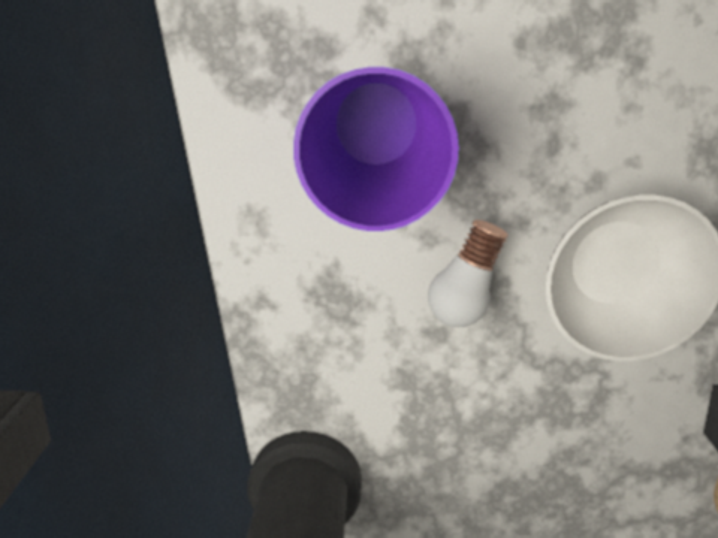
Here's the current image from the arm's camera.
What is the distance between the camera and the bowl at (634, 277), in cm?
46.3 cm.
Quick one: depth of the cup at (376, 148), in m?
0.437 m.
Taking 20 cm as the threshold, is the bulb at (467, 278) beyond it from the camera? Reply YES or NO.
YES.
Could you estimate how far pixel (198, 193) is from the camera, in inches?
17.9 in.
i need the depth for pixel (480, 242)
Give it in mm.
430 mm.
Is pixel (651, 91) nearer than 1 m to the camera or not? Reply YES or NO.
YES.
